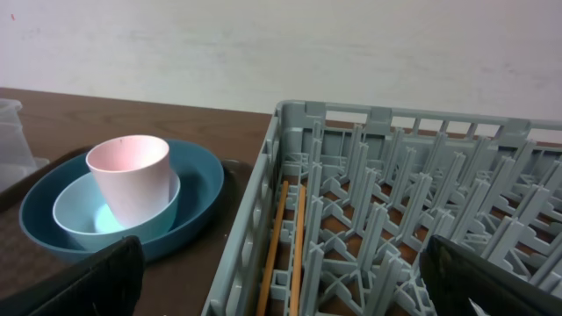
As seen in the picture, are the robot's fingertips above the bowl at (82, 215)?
No.
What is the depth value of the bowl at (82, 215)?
About 30.4 cm from the camera.
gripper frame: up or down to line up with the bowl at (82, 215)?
For pointing at the bowl at (82, 215), the required vertical shift in the end effector's frame is down.
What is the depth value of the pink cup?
About 31.4 cm from the camera.
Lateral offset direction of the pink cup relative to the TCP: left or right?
I'd say left.
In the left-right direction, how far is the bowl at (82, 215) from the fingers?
21.2 cm left to line up with the bowl at (82, 215).
